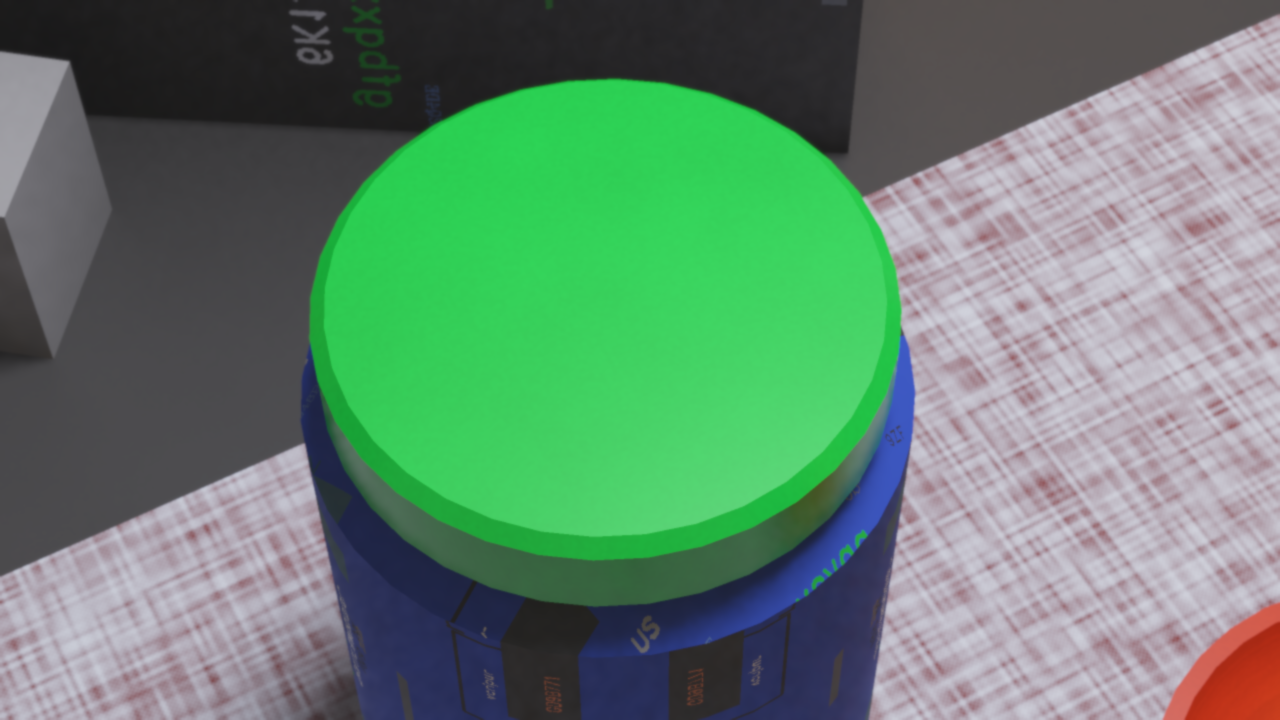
What's the depth to the jar near [609, 416]? Measure in metres. -> 0.302 m
For this photo, is the point at [289, 40] or the point at [625, 255] closer to the camera? -> The point at [625, 255]
Estimate the distance between the camera and the point at [506, 116]. Measure in metres. -> 0.328 m
Please tell me the depth of the point at [478, 203] as seen from the camera. Measure in metres. -> 0.320 m
